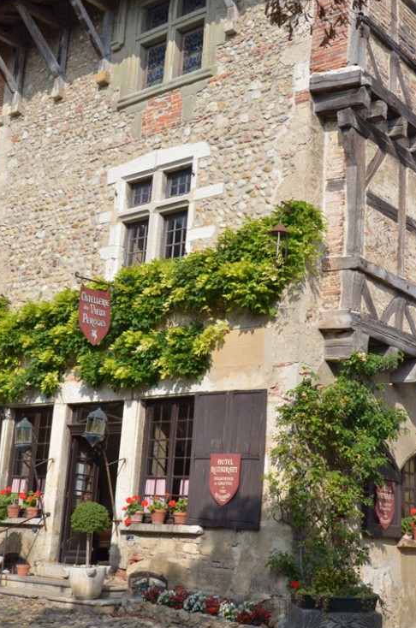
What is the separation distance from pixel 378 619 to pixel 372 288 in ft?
12.9

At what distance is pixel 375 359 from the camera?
10.2 metres

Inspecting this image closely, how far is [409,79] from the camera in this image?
11981 millimetres

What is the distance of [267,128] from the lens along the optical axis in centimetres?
1118

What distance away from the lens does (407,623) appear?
10.8m

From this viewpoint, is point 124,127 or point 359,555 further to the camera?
point 124,127

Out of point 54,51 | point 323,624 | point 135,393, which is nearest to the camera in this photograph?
point 323,624

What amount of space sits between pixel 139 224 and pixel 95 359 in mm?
2099

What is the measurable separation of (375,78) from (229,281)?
314cm

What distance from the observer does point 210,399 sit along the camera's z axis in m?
10.8

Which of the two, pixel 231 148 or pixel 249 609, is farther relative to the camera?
pixel 231 148

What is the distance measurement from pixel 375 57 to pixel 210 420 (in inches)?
196

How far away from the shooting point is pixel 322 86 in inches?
424

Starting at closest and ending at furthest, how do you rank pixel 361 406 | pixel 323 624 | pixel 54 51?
pixel 323 624
pixel 361 406
pixel 54 51

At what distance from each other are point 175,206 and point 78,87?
327 cm

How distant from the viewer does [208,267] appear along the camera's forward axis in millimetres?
10937

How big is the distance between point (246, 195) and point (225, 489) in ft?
11.9

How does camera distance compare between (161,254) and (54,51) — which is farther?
(54,51)

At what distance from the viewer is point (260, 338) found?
34.5 ft

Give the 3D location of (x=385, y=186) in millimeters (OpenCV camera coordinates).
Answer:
(2260, -1617, 11376)

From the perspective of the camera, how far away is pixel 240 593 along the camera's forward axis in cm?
985

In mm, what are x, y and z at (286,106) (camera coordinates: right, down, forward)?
(968, -2566, 11052)

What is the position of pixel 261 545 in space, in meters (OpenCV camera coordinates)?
(0.58, 2.53, 9.87)
